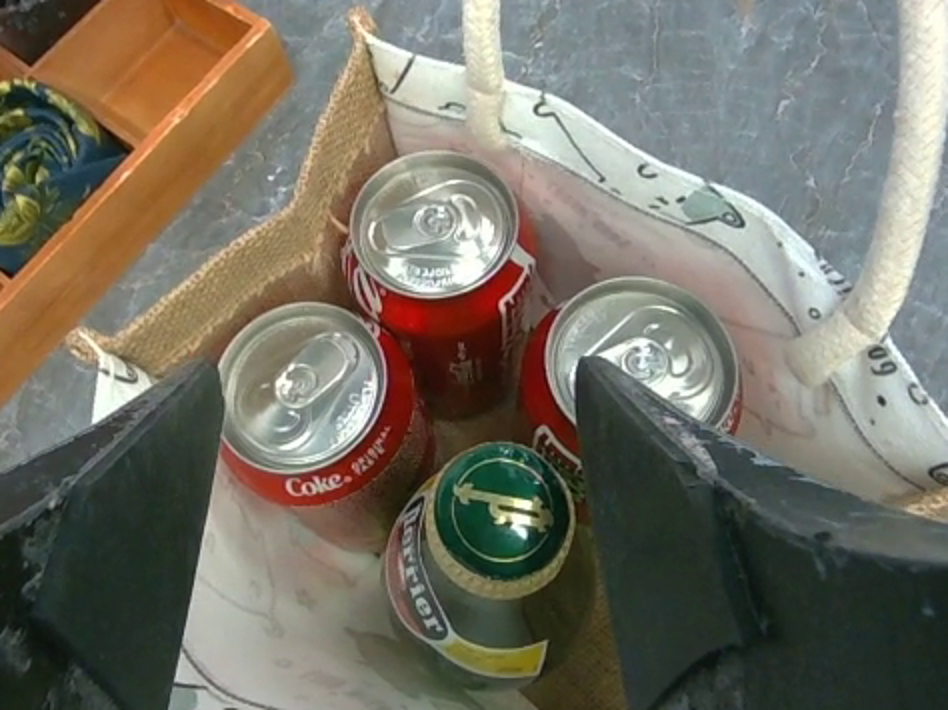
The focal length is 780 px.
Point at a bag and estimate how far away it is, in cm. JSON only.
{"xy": [291, 667], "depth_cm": 22.1}
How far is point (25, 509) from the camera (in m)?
0.080
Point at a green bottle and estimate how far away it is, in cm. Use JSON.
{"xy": [487, 565], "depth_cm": 13.8}
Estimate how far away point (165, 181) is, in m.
0.382
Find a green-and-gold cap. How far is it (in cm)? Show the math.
Pixel: (501, 527)
Endpoints: (501, 443), (501, 597)
Span in pixels = 597 - 443 = 154 px
Physical span ~ 2.7 cm
Distance = focal length * physical span / span in pixels = 780 * 2.7 / 154 = 13.7 cm
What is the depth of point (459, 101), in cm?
23.3
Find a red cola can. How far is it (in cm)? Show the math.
Pixel: (327, 435)
Endpoints: (270, 499), (383, 330)
Span in pixels = sqrt((383 - 270)**2 + (499 - 330)**2) = 203 px
Physical span ~ 6.0 cm
Distance = focal length * physical span / span in pixels = 780 * 6.0 / 203 = 23.1 cm
